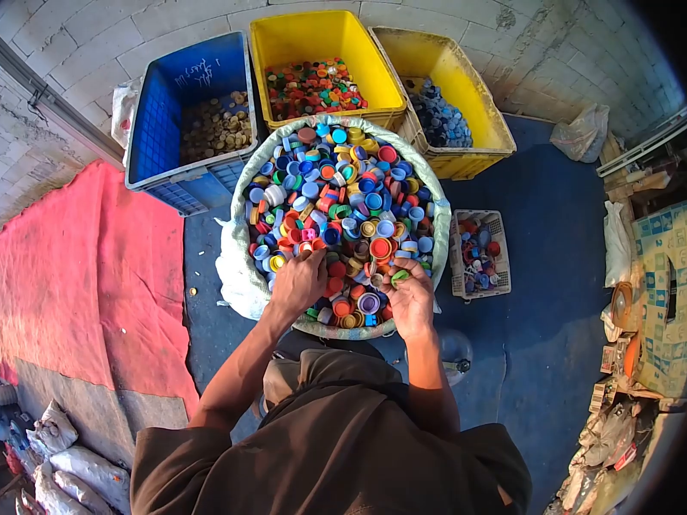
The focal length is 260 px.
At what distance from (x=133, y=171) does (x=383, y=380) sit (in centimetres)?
85.2

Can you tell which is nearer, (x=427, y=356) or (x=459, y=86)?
(x=427, y=356)

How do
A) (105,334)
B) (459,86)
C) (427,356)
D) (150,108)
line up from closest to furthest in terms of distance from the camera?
1. (427,356)
2. (150,108)
3. (459,86)
4. (105,334)

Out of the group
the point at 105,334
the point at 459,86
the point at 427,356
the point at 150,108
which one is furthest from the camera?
the point at 105,334

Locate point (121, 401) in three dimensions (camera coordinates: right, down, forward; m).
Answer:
(-1.541, 1.048, 1.154)

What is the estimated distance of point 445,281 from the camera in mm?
1416

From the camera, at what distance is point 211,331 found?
1.286 metres

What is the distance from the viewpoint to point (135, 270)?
1227 mm

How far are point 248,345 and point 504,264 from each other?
1.470m

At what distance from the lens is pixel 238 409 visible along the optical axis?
0.342 metres

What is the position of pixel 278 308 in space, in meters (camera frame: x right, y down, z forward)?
(-0.099, 0.077, 0.388)

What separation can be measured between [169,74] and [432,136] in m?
1.107

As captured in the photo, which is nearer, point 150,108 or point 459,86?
point 150,108

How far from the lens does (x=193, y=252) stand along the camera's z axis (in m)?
1.303

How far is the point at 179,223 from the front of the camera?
127.4 centimetres

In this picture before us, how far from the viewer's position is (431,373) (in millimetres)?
378

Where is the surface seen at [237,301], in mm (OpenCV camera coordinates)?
(-367, 154, 859)

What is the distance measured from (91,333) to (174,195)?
5.024 feet

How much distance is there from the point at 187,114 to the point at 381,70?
0.854m

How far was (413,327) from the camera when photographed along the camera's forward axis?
0.383m

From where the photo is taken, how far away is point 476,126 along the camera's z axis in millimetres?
910

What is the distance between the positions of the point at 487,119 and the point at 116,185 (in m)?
2.148

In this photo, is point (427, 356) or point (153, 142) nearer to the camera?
point (427, 356)
